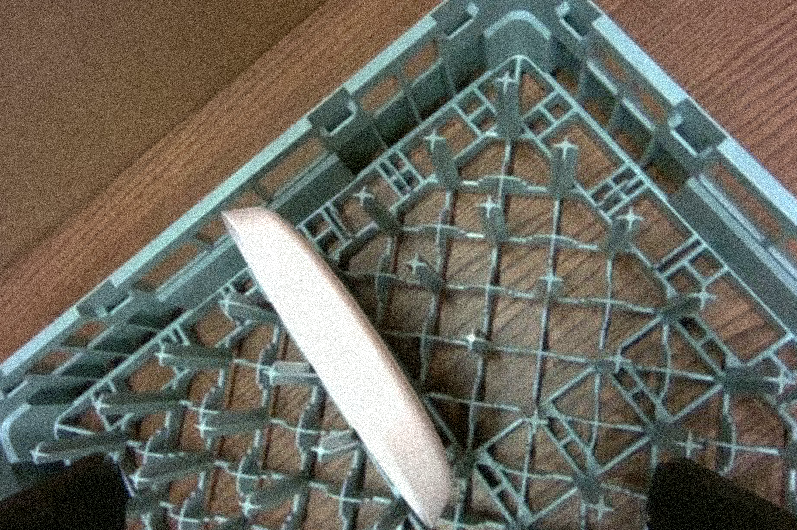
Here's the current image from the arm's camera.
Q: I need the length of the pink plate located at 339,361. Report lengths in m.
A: 0.147
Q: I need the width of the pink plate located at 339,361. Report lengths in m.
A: 0.027
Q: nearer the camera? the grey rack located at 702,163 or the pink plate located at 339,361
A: pink plate
